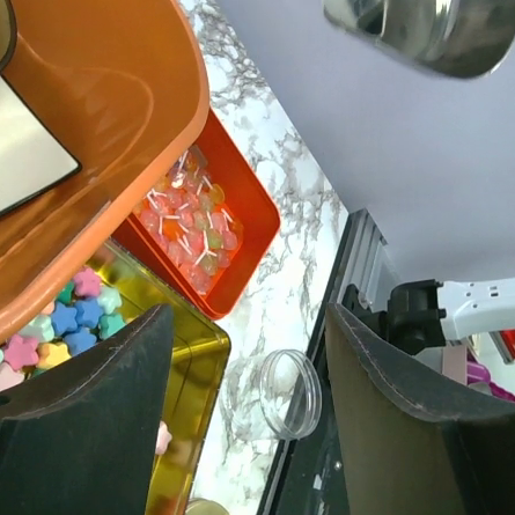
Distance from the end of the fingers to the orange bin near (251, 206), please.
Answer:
379 mm.
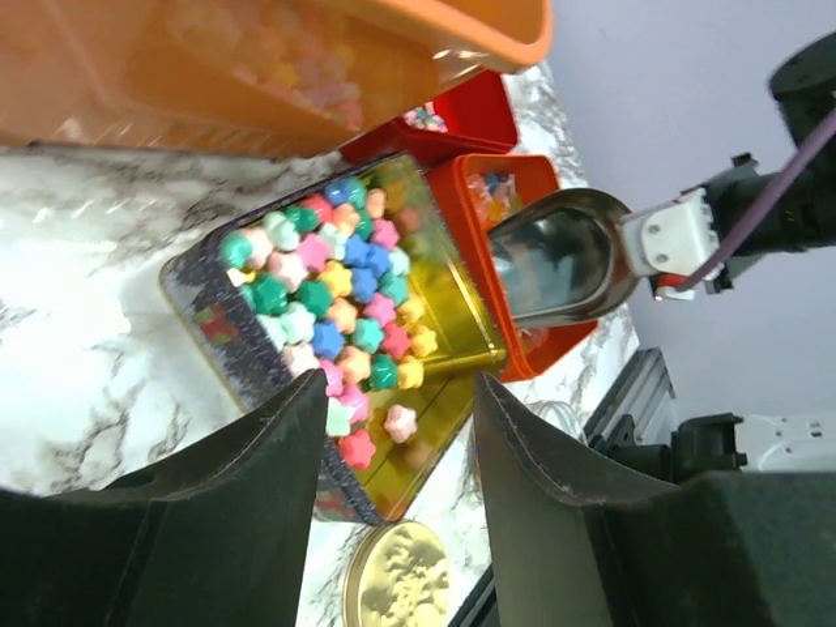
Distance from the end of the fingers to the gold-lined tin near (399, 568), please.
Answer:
213 mm.
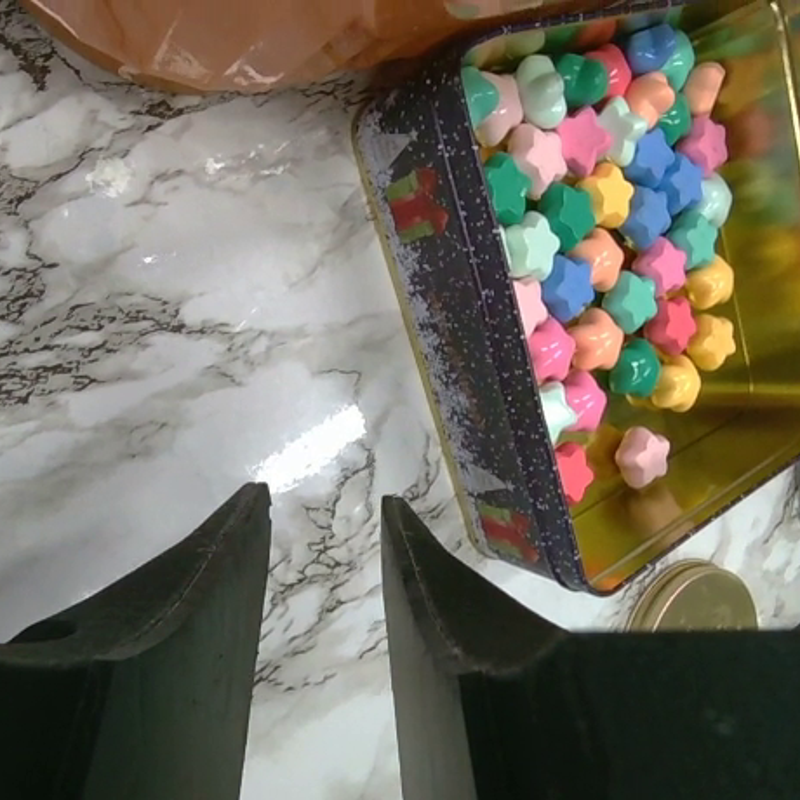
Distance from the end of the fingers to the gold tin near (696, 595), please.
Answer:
232 mm.
